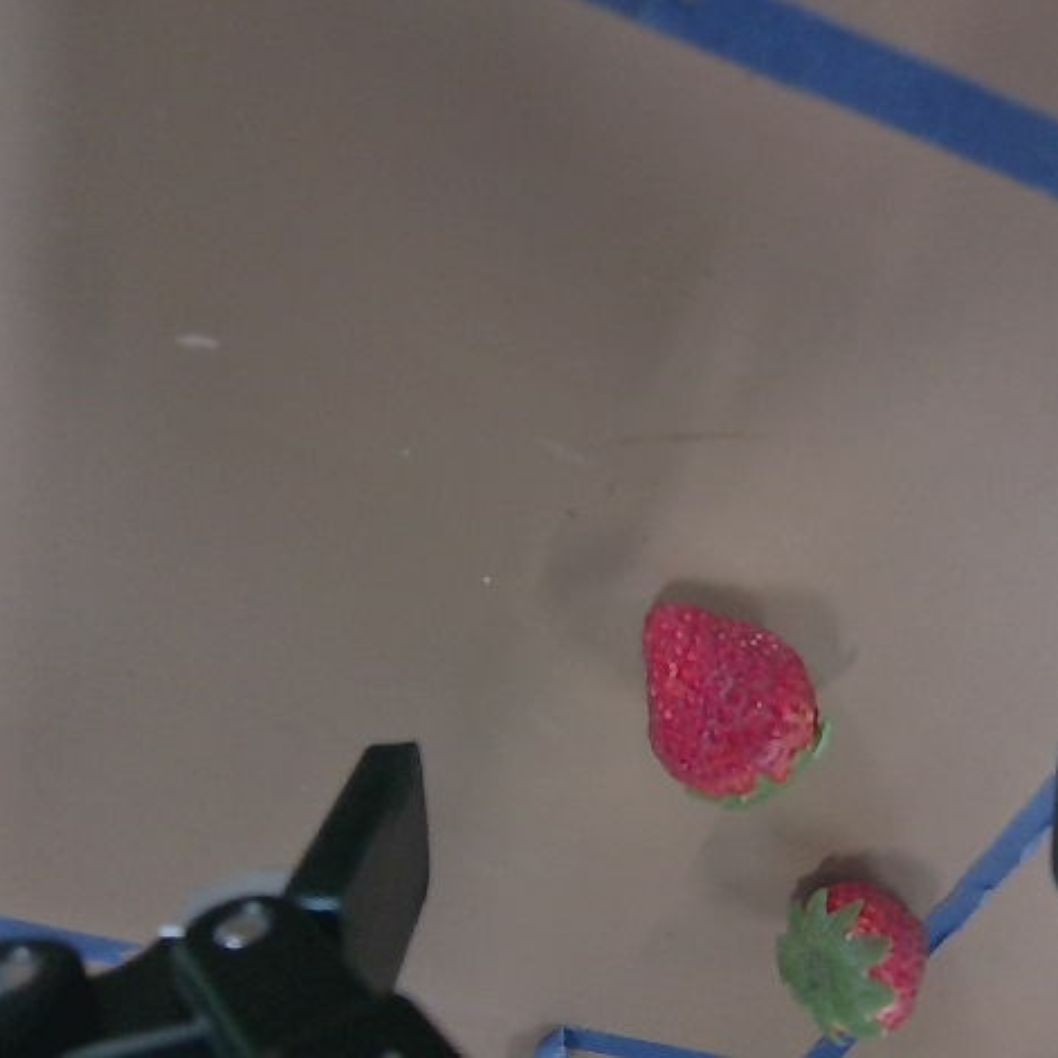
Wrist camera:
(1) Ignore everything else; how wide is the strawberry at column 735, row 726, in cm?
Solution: 2.9 centimeters.
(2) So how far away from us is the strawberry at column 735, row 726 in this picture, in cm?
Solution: 17.8 centimeters.
